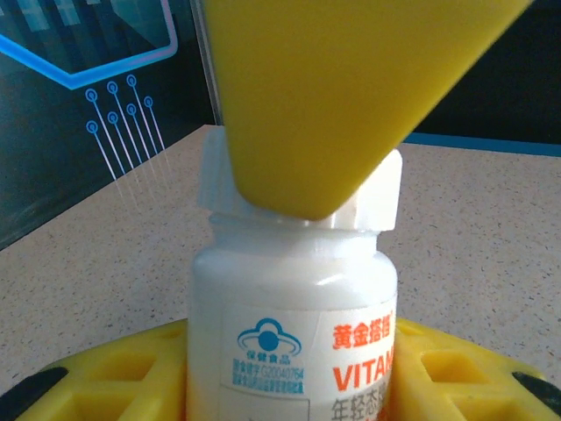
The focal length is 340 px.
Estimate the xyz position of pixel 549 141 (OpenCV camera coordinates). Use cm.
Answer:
(39.2, -10.0, 49.2)

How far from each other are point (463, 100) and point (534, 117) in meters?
0.098

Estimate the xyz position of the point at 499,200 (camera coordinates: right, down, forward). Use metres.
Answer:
(0.247, -0.011, 0.382)

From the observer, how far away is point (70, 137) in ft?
1.489

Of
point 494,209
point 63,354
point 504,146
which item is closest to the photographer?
point 63,354

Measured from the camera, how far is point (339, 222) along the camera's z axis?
0.199 ft

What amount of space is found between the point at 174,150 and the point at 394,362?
0.582 meters

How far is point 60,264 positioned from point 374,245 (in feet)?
1.307

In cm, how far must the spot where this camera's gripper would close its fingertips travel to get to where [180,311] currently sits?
23.0

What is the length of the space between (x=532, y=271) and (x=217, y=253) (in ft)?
1.074

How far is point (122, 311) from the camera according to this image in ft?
0.998

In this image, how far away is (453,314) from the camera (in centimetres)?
26.7

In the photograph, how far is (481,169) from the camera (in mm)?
441

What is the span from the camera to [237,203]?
6.1 cm

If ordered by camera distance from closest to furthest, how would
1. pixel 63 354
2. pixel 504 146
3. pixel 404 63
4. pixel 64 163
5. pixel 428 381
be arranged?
pixel 404 63
pixel 428 381
pixel 63 354
pixel 64 163
pixel 504 146

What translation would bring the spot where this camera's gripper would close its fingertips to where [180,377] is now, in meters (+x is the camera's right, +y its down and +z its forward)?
(-0.021, -0.002, -0.027)

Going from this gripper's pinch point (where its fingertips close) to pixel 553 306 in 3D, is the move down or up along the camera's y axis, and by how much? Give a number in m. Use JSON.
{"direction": "down", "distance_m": 0.041}

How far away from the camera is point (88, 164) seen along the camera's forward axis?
1.583 feet

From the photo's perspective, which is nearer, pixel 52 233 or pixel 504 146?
pixel 52 233

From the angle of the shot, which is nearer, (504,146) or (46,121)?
(46,121)

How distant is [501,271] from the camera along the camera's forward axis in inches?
11.68

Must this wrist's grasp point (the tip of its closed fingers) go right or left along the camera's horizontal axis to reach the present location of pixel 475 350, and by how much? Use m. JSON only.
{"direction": "right", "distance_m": 0.040}

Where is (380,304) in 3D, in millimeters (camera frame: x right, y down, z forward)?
(19, 18, 64)

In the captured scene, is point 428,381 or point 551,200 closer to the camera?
point 428,381

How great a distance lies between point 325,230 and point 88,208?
48.4 cm

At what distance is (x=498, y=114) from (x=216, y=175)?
57.1 cm

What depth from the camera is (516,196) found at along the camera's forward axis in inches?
15.13
